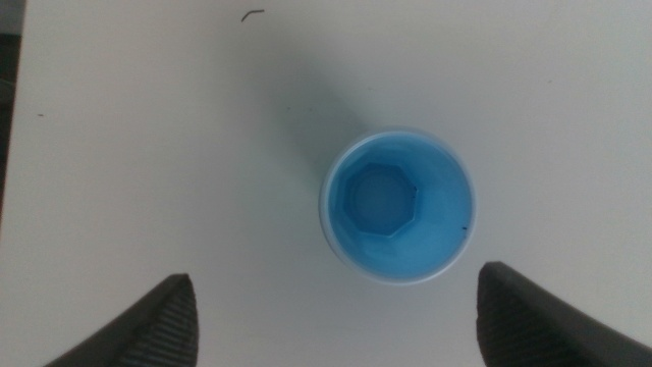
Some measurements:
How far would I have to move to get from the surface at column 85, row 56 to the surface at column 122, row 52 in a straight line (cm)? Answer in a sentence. Between the surface at column 85, row 56 and the surface at column 122, row 52, the distance is 2.3 cm.
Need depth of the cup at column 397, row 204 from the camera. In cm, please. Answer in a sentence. The estimated depth of the cup at column 397, row 204 from the camera is 28.4 cm.
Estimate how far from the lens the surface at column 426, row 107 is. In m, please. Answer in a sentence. The surface at column 426, row 107 is at a depth of 0.284 m.
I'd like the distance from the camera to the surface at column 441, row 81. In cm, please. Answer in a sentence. Measured from the camera, the surface at column 441, row 81 is 28.5 cm away.
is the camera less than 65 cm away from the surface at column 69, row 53 yes
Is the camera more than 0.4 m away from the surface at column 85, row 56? no
